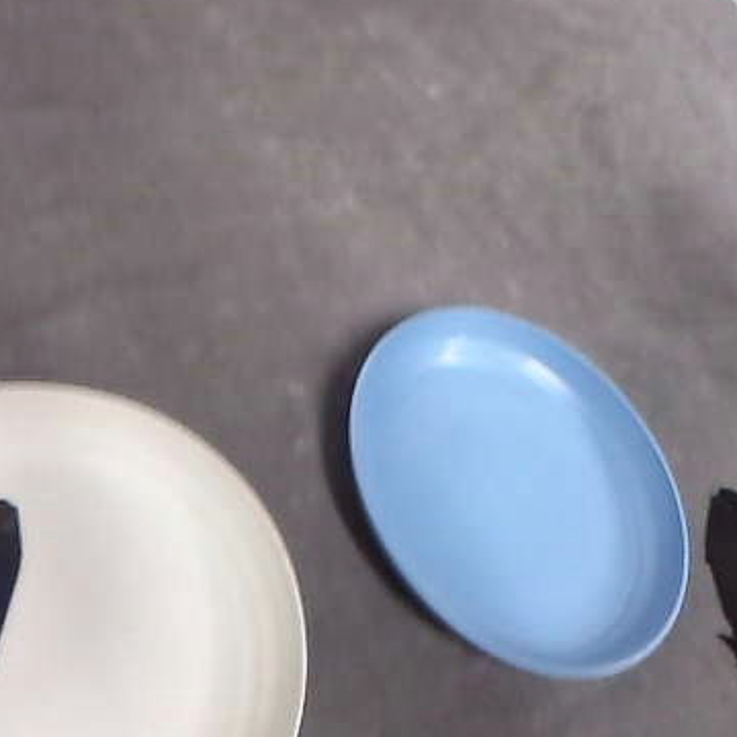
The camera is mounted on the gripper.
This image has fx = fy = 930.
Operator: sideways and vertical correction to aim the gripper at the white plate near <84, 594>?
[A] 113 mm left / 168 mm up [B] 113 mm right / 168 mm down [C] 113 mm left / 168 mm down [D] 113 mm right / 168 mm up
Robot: C
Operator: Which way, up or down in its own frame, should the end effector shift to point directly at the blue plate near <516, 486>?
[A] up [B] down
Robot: B
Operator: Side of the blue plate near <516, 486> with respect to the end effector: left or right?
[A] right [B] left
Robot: A
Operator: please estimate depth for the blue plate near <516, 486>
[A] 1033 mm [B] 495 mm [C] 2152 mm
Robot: B
